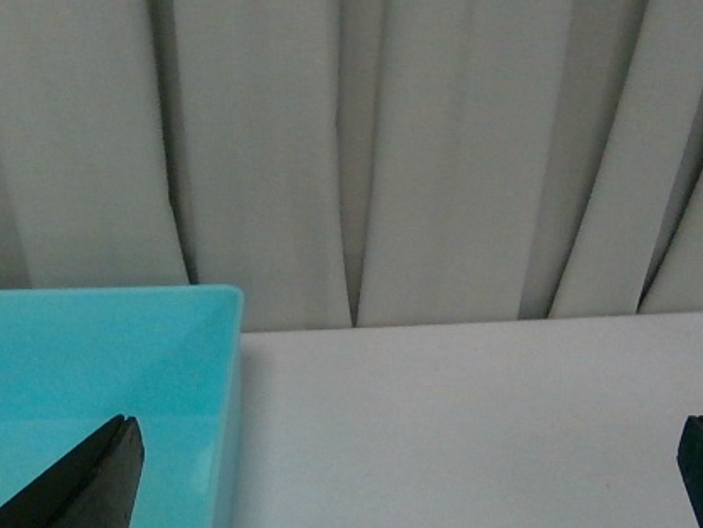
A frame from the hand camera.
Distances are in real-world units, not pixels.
The estimated distance from pixel (244,155) to pixel (685,197) is 14 in.
Between pixel (685,197) and pixel (244,155), the one more in the foreground is pixel (244,155).
The camera is separated from pixel (486,464) by 17 in.
The estimated distance from pixel (574,37) to pixel (438,448) is 11 in.
In camera coordinates, pixel (419,194) has a depth of 19 in.
